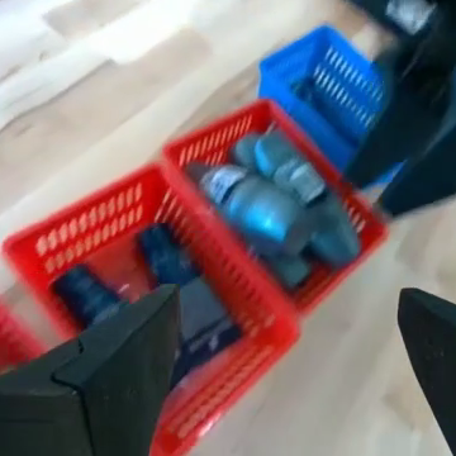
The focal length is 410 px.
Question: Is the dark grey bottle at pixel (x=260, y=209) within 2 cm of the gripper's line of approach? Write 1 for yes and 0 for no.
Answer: 0

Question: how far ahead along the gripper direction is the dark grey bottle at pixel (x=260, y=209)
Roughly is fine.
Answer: 0.21 m.

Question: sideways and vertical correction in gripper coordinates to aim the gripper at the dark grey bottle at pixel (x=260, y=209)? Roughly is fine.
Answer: Left 0.01 m / down 0.04 m.

